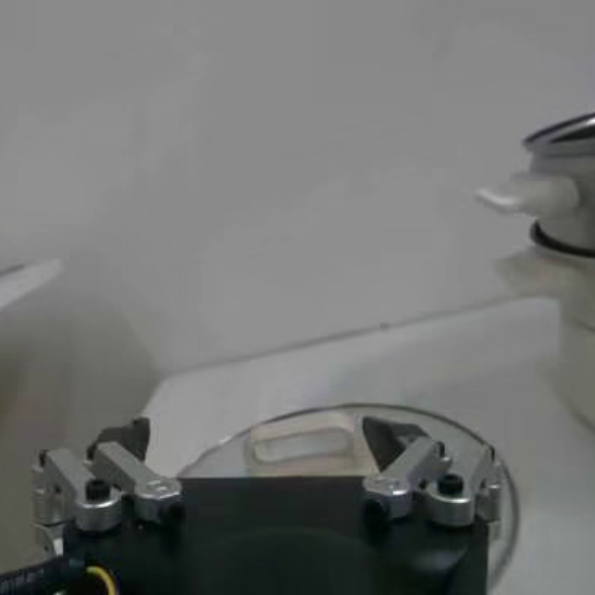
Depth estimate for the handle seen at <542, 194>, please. Approx. 34.1 cm
